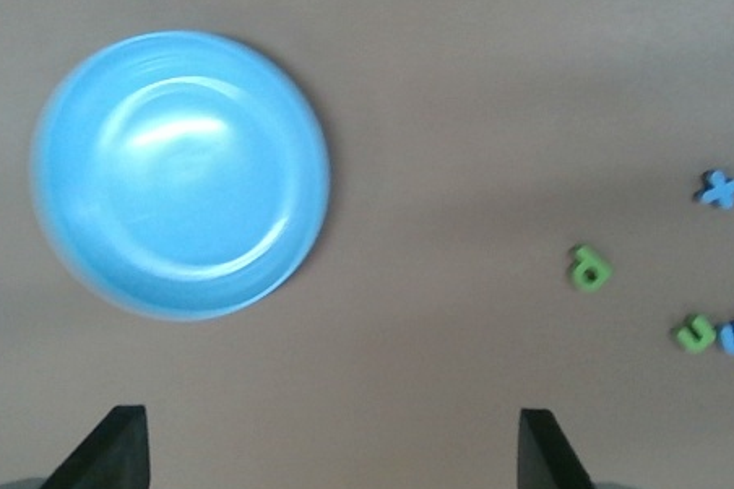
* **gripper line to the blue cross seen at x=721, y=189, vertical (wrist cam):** 4.8 cm up
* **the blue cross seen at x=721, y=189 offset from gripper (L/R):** 26.6 cm right
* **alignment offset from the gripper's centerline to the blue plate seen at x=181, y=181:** 12.8 cm left and 5.4 cm up
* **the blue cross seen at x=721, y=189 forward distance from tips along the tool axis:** 30.0 cm
